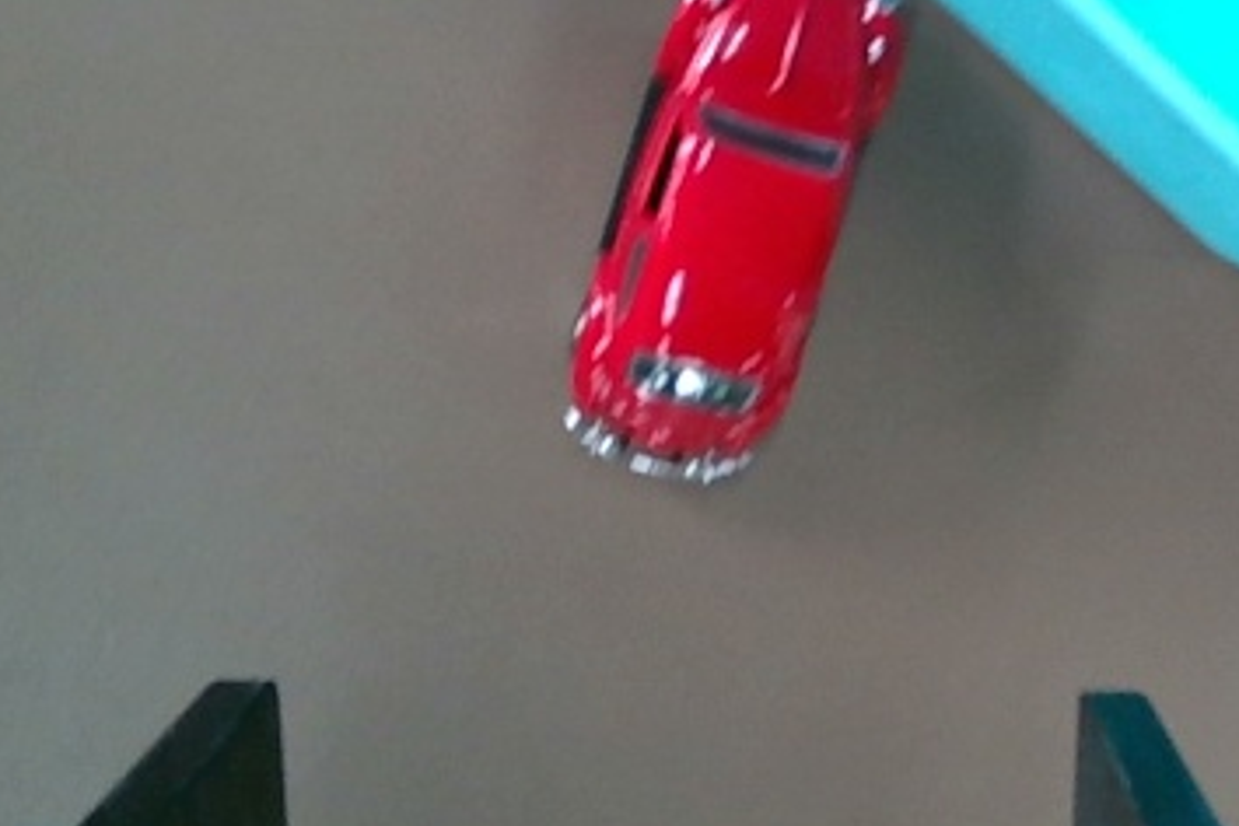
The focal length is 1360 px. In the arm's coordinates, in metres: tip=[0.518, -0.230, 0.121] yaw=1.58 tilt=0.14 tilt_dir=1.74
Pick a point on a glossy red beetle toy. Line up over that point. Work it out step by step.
Glossy red beetle toy: at (680, 369)
Spot straight below the gripper: (641, 462)
Error right in the image ≈ 0.007 m
Error up in the image ≈ 0.024 m
Image right, in the arm's axes = (cos(yaw), sin(yaw)) = (cos(1.58), sin(1.58)) = (-0.009, 1.000)
Image up, in the arm's axes = (-sin(yaw), cos(yaw)) = (-1.000, -0.009)
Move = error right × image right + error up × image up = 0.007 × (-0.009, 1.000) + 0.024 × (-1.000, -0.009) = (-0.024, 0.007) m
Target = tip + move = (0.518, -0.230) + (-0.024, 0.007) = (0.494, -0.223) m
Length of the move = √((-0.024)² + 0.007²) = 0.025 m
Lined up to begin with (within 0.02 m)? 0.025 ≥ 0.02, so no
